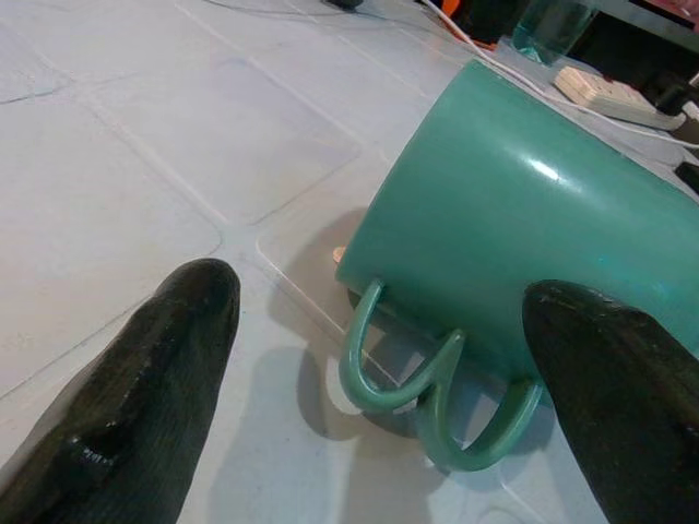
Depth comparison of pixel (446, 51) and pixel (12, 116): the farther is pixel (446, 51).
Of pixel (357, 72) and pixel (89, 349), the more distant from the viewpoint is pixel (357, 72).
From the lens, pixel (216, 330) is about 3 inches away.
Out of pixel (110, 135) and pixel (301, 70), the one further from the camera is pixel (301, 70).
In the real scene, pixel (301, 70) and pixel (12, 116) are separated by 7 inches, point to point.
